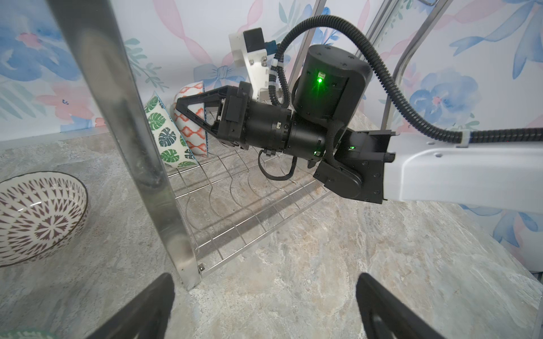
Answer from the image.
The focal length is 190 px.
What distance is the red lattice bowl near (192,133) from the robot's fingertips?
That's about 23.2 cm.
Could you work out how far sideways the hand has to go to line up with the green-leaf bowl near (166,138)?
I'd say 13.5 cm to the left.
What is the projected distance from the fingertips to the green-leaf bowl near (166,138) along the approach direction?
Roughly 19.3 cm ahead of the tips.
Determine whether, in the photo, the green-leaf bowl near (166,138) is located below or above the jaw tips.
The green-leaf bowl near (166,138) appears above the jaw tips in the photo.
